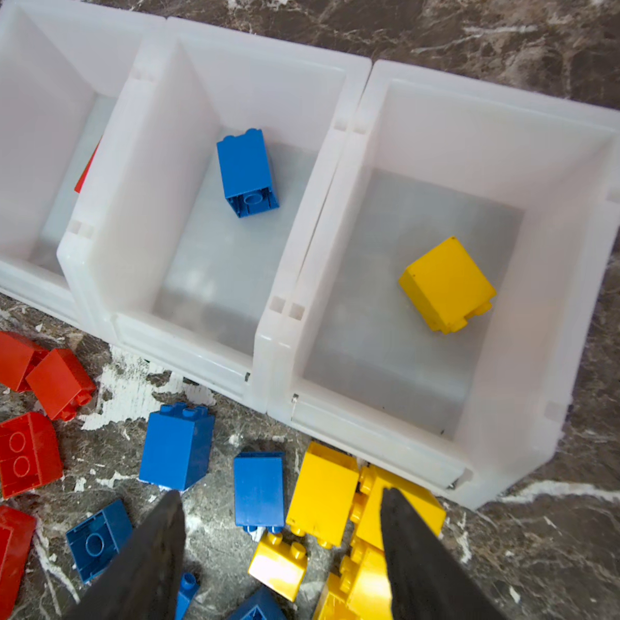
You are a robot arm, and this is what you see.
Starting at the yellow brick seen at (x=278, y=567) in the picture, would you move down or up to reach the yellow lego seen at (x=450, y=291)?
Up.
Taking the yellow lego seen at (x=450, y=291) as reference, does the yellow brick seen at (x=278, y=567) lie to the right or left of it in the picture?
Left.
In the displayed image, does the yellow lego seen at (x=450, y=291) lie down or up relative to the blue brick seen at (x=95, y=541)?
Up.
For the yellow lego seen at (x=450, y=291) to end up at the blue brick seen at (x=95, y=541), does it shift right or left?
Left.
